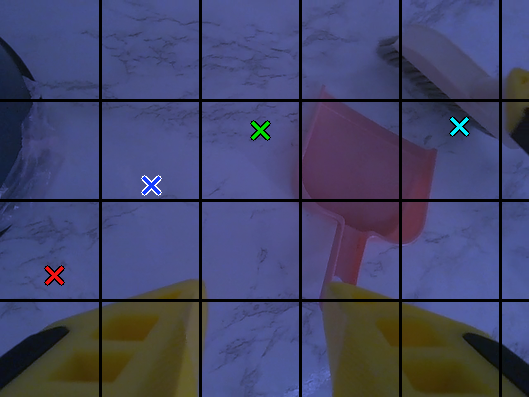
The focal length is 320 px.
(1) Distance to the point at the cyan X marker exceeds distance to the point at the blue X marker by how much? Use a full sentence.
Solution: Along the optical axis, the point at the cyan X marker is offset behind the point at the blue X marker by 9.5 centimeters.
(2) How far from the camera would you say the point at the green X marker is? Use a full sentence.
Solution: The camera sees the point at the green X marker at a depth of 30.8 centimeters.
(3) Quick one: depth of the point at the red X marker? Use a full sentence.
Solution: In camera coordinates, the point at the red X marker has a depth of 24.6 centimeters.
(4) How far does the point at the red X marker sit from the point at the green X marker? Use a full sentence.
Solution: Measured in 3D, the distance from the point at the green X marker to the point at the red X marker is 21.0 centimeters.
